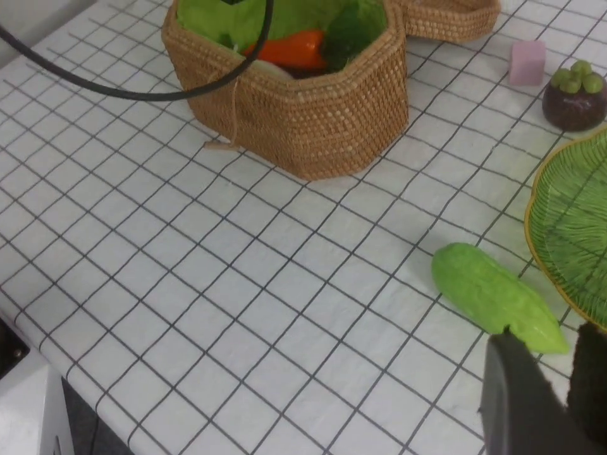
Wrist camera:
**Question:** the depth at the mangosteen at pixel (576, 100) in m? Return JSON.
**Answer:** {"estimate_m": 0.558}

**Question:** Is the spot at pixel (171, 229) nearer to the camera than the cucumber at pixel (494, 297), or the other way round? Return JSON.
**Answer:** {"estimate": "cucumber at pixel (494, 297)"}

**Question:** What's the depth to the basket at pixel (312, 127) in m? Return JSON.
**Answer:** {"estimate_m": 0.551}

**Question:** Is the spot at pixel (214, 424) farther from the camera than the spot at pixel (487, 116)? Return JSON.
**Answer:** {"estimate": false}

